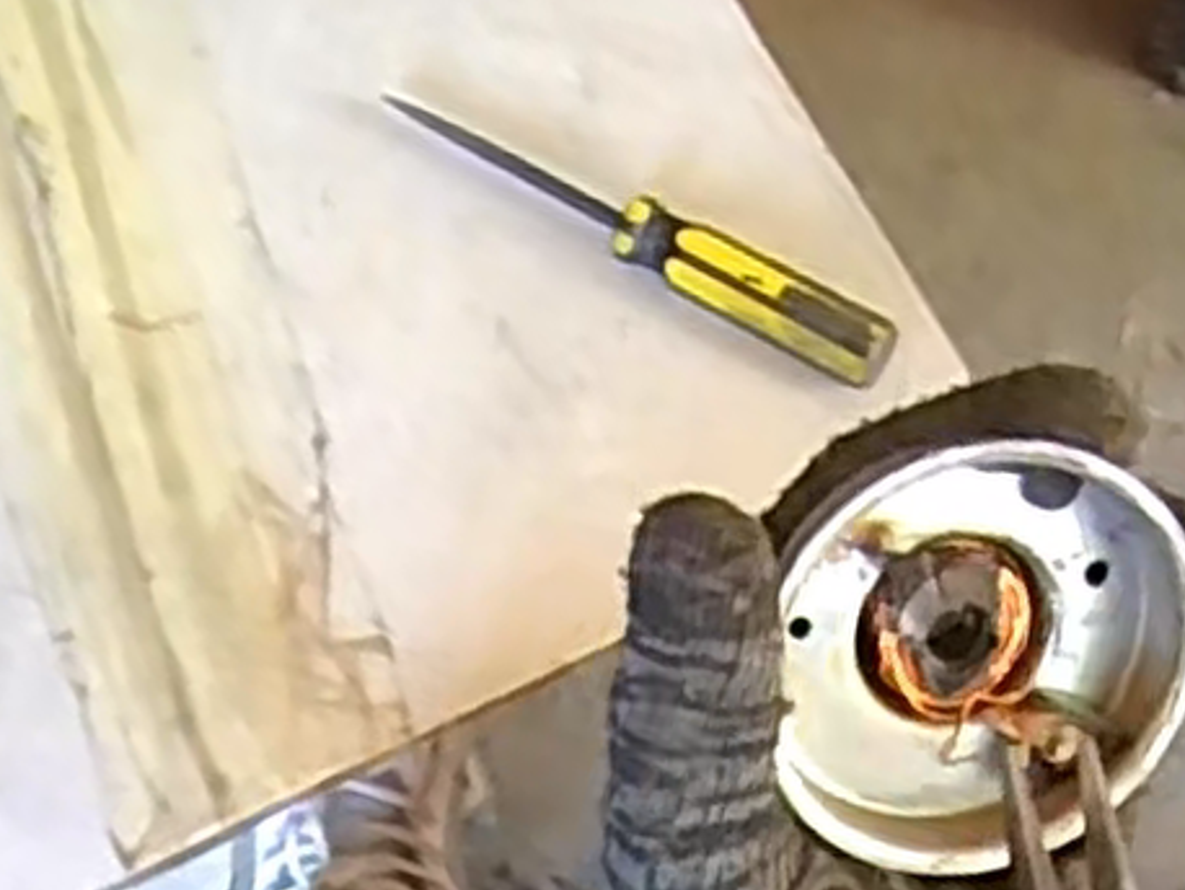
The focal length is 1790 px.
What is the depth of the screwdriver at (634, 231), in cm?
49.7
